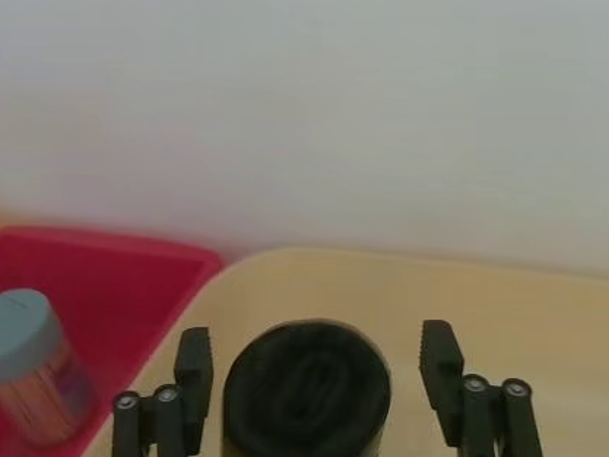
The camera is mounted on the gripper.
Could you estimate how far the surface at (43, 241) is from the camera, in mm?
Maybe 405 mm.
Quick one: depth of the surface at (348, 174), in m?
0.323 m from the camera.
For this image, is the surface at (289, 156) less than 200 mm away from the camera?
no
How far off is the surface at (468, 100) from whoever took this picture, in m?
The depth is 0.271 m.
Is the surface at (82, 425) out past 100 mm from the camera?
yes
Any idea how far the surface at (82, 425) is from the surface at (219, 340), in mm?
Roughly 99 mm.
